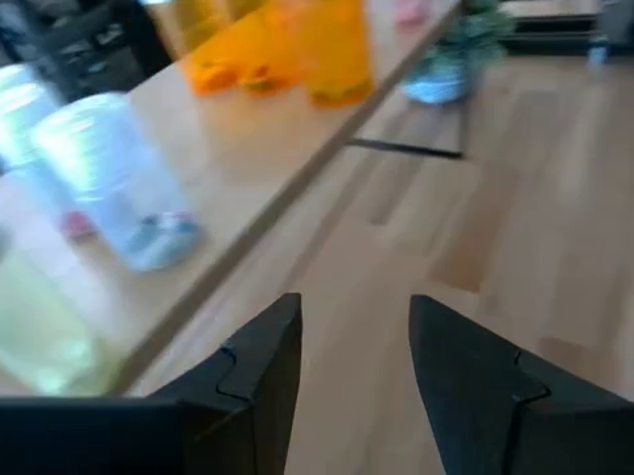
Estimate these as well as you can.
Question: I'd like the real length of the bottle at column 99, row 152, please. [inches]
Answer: 2.6

